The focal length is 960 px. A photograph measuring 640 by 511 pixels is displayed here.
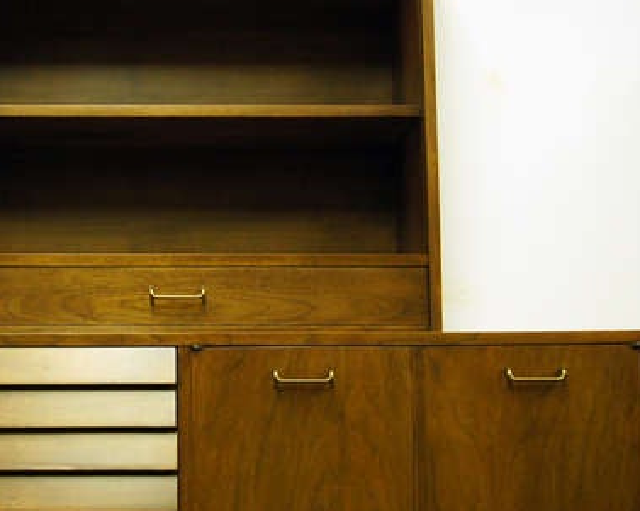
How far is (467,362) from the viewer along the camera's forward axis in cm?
164

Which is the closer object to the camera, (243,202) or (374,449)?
(374,449)

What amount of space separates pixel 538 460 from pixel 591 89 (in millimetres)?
970

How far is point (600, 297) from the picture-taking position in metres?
2.20

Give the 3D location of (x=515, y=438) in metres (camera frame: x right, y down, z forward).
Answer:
(0.32, 0.31, 1.64)

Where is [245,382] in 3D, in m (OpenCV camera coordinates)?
(-0.12, 0.21, 1.58)

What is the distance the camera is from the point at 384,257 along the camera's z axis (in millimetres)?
1819

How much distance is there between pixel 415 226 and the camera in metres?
1.91

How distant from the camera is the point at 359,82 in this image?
83.0 inches

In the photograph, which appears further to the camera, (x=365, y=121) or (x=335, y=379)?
(x=365, y=121)

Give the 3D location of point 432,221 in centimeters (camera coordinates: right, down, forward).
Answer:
(20, -6, 183)

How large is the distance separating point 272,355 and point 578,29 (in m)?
1.15

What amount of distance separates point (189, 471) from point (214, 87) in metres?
0.88

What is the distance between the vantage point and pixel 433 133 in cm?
185

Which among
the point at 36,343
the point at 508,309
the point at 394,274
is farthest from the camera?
the point at 508,309

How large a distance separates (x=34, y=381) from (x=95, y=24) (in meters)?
0.87

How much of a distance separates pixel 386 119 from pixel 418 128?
63mm

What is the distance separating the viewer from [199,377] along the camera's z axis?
5.15 feet

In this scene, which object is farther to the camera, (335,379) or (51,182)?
(51,182)

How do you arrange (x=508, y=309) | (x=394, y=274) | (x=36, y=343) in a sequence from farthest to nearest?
(x=508, y=309) > (x=394, y=274) > (x=36, y=343)

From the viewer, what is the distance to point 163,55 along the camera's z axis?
2064mm

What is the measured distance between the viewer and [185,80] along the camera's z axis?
6.76 feet

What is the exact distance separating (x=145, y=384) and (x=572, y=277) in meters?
1.06
